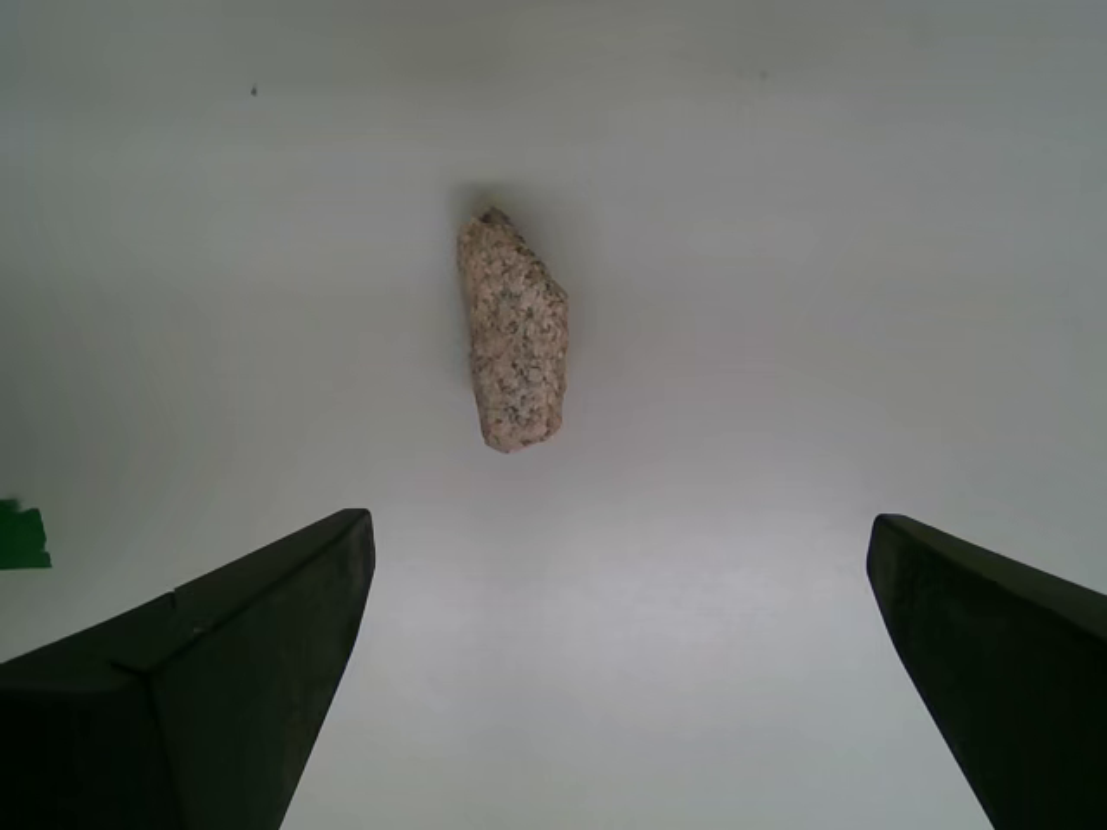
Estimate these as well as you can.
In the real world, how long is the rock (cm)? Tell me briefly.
Approximately 6.6 cm.
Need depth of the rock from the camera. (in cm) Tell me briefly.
Looks like 18.7 cm.
